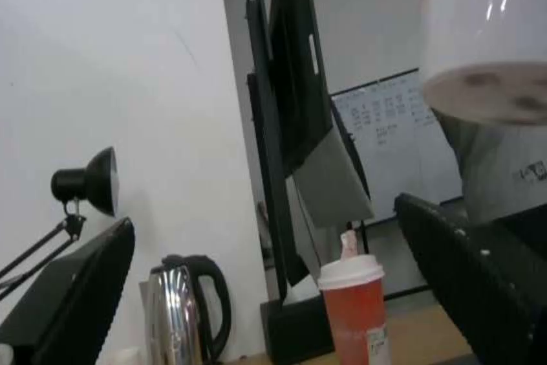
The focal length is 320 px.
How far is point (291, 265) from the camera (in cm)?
99.1
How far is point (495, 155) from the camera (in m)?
1.141
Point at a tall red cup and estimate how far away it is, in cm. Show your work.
Position in the image: (350, 282)
Edge pixels: (332, 335), (386, 330)
Span in pixels = √((386 - 332)² + (335 - 330)²) = 54 px
Actual span ≈ 6.6 cm
Distance from the camera = focal length · actual span / span in pixels = 320 · 6.6 / 54 = 39.1 cm
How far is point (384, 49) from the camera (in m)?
3.232
